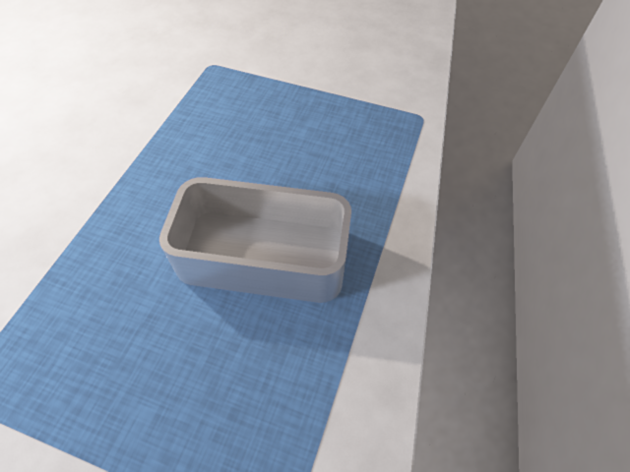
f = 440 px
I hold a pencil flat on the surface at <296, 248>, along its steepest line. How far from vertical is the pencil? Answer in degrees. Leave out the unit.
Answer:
90
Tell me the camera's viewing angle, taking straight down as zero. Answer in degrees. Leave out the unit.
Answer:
33
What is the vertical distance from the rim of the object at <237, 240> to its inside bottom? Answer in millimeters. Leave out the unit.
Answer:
52
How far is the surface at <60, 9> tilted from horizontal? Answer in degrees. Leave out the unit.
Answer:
0
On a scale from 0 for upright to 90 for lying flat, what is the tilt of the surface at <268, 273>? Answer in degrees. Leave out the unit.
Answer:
0
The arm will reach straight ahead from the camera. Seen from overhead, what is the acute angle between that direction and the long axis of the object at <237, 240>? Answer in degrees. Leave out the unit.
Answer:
82
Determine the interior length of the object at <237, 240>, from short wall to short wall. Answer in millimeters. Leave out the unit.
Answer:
161
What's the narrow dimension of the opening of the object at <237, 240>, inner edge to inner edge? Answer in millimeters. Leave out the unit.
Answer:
80
